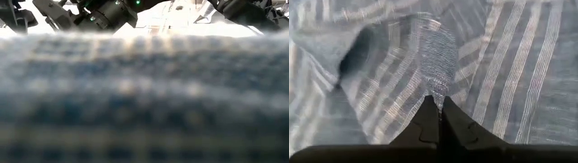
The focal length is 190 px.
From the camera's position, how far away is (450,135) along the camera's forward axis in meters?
0.078

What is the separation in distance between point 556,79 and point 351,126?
157 millimetres

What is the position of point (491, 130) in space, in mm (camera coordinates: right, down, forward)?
(39, 33, 138)

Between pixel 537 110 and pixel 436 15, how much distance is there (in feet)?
0.341

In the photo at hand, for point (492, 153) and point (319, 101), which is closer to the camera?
point (492, 153)

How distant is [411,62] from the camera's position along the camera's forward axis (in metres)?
0.149

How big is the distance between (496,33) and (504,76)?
0.036 metres

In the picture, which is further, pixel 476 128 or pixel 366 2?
pixel 366 2

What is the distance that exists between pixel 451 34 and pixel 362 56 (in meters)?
0.079

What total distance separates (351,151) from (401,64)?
12.0 centimetres

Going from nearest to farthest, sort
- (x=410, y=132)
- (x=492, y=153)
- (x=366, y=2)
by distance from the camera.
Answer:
(x=492, y=153) → (x=410, y=132) → (x=366, y=2)

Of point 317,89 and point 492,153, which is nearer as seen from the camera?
point 492,153

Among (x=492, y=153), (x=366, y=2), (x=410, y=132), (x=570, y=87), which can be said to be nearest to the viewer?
(x=492, y=153)

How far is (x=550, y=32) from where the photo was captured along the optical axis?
148mm

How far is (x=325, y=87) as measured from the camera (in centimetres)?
17.3

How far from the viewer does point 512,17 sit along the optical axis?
0.156 metres

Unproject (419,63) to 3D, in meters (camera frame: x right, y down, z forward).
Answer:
(-0.011, -0.014, 0.146)

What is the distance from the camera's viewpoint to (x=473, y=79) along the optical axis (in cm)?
15.0

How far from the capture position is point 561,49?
0.459 ft

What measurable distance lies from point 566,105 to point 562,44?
0.142 feet

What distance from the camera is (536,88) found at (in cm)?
13.6

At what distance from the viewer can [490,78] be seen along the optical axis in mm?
147

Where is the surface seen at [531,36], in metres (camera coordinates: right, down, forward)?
(0.074, -0.034, 0.150)
